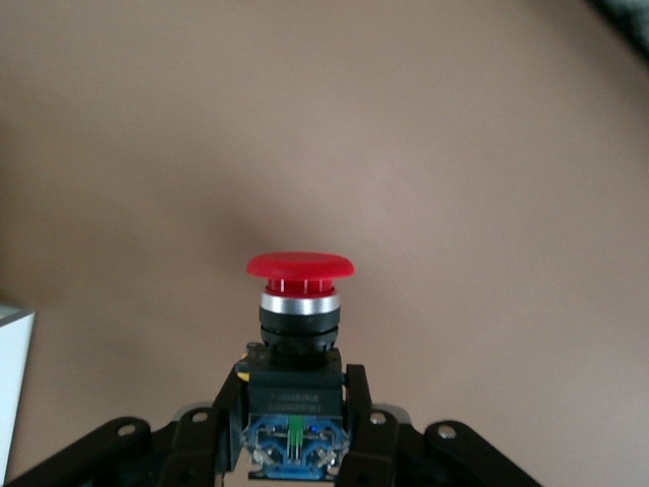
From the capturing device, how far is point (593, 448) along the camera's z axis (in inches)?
17.41

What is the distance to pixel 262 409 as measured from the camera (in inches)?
5.18

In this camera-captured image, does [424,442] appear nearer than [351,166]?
Yes

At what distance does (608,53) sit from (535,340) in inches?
11.79

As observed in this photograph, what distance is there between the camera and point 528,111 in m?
0.389

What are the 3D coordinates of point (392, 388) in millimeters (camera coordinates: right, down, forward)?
(72, 157, 429)

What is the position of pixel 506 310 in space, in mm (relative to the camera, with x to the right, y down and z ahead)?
(192, 71, 418)

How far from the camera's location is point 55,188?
39.4 cm

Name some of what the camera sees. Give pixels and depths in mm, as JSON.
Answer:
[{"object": "button", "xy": [299, 305], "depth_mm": 130}]

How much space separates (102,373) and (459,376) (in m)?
0.389

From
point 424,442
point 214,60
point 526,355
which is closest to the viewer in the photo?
point 424,442

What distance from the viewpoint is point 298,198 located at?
1.309ft

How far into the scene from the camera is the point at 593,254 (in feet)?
1.345

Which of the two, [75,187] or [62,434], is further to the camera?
[62,434]

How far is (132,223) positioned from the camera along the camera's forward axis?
400 mm

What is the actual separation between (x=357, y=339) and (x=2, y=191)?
0.394 m

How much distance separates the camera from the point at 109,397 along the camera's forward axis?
0.427 m

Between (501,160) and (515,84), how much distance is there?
0.075 meters
